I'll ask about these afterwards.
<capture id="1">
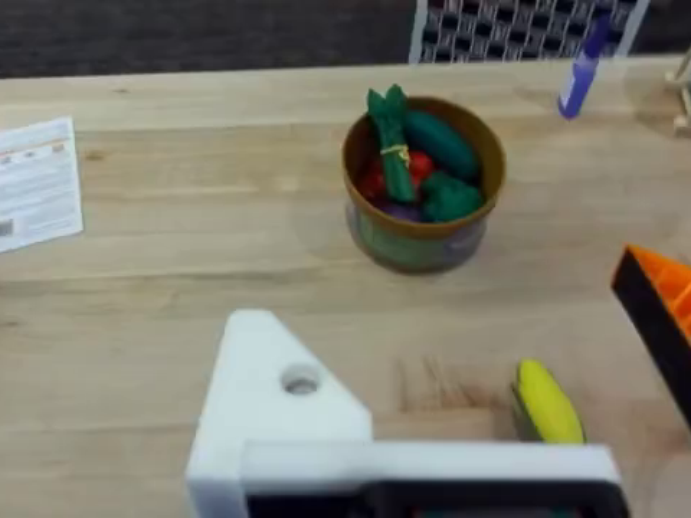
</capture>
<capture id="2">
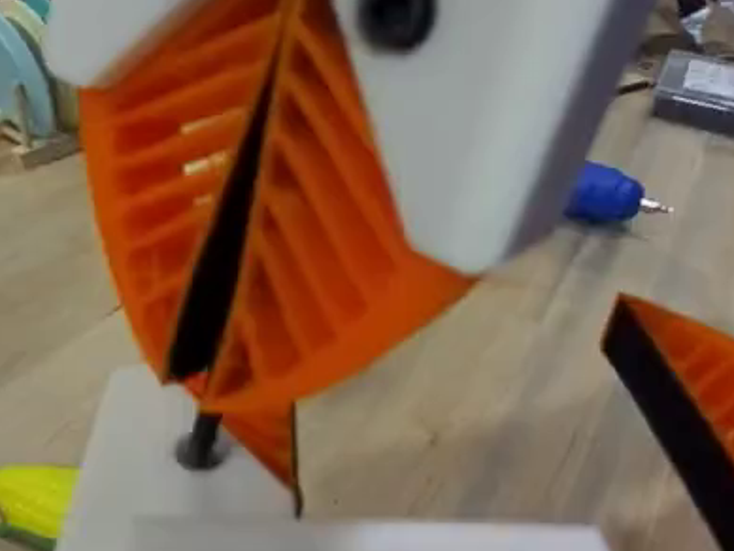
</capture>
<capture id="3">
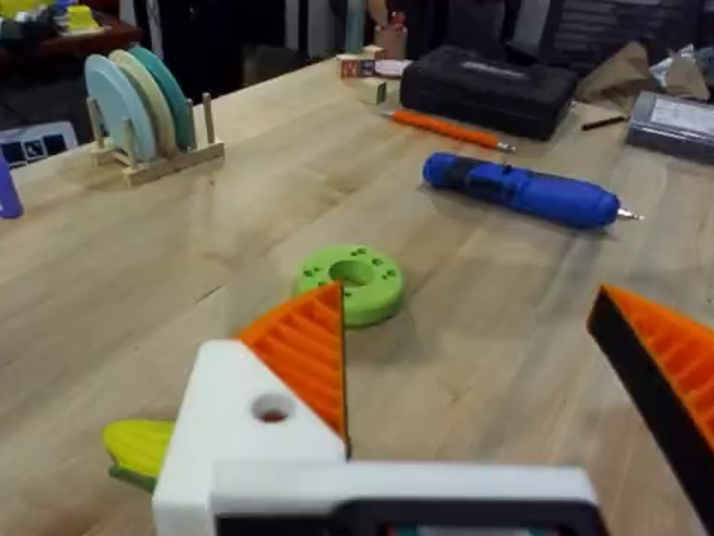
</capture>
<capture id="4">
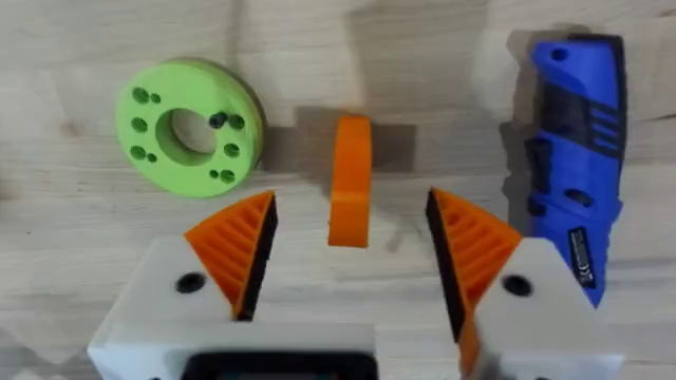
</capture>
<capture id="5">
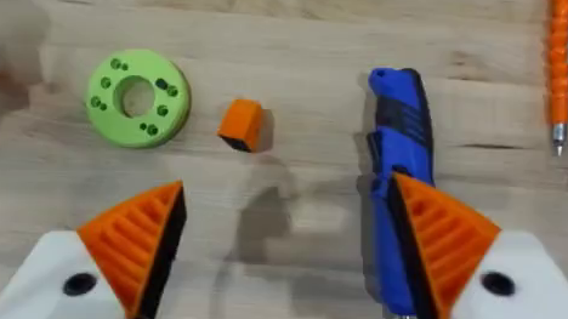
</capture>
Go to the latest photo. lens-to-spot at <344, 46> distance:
41.2 cm
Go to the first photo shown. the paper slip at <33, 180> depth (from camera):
63.1 cm
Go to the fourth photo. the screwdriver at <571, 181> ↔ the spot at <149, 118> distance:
25.4 cm
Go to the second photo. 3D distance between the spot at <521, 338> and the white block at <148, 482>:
38.4 cm
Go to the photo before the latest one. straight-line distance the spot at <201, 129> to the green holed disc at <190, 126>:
0.7 cm
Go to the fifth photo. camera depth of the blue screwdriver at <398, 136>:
36.6 cm
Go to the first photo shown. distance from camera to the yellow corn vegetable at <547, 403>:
42.2 cm
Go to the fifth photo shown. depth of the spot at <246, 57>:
41.3 cm
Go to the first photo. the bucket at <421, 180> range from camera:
51.3 cm
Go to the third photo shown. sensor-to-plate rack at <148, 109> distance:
55.5 cm
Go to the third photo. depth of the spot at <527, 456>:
34.3 cm
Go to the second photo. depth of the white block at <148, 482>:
10.1 cm
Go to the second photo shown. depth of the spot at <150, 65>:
13.0 cm
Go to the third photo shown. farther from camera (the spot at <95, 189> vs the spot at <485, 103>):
the spot at <485, 103>
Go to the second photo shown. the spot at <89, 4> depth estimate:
12.7 cm
